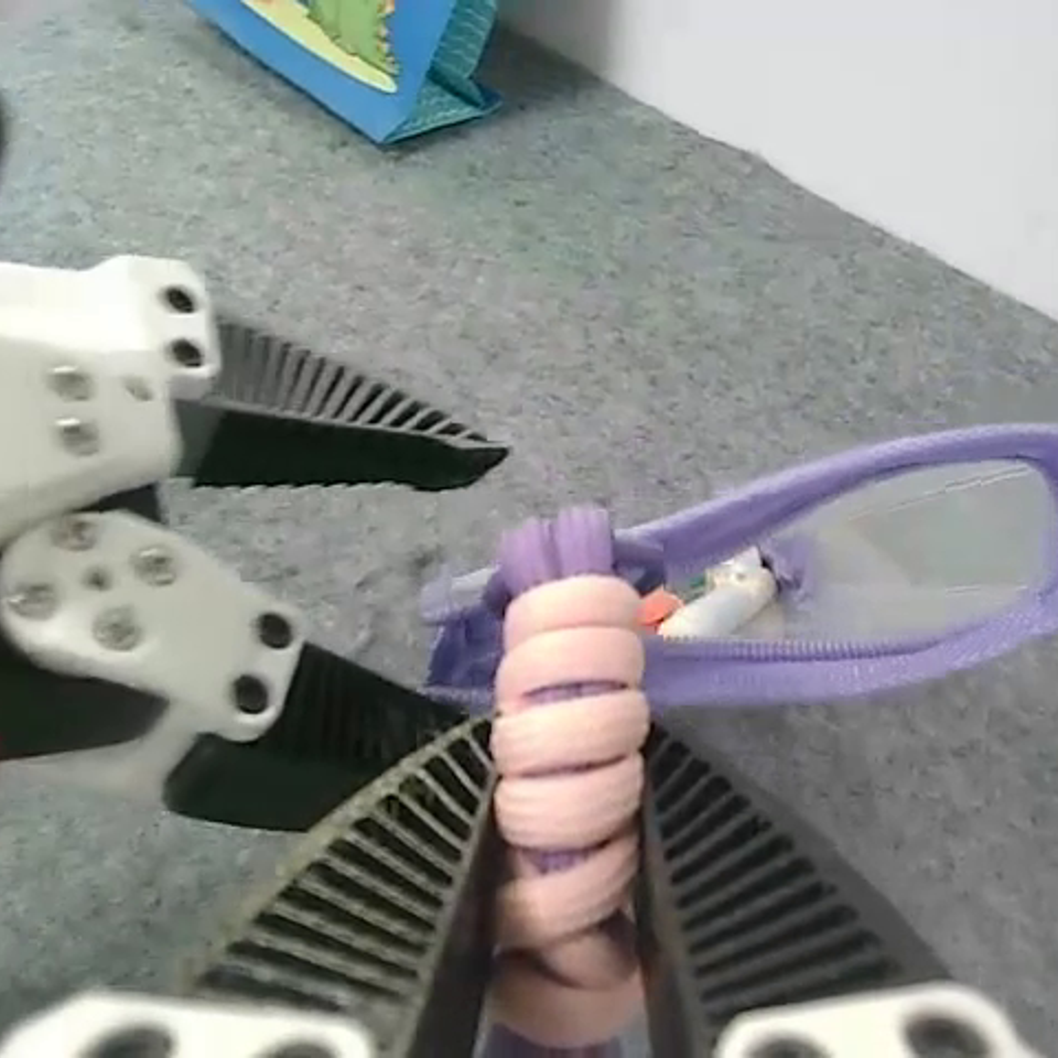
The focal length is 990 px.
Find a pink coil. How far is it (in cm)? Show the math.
Position in the image: (567, 640)
Edges: (494, 816), (633, 816)
Apparent size = 633 - 494 = 139 px
Physical size ≈ 1.5 cm
Depth = focal length × physical size / apparent size = 990 × 1.5 / 139 = 10.7 cm
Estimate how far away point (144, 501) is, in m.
0.145
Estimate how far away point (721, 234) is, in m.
0.512
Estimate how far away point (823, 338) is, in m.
0.471
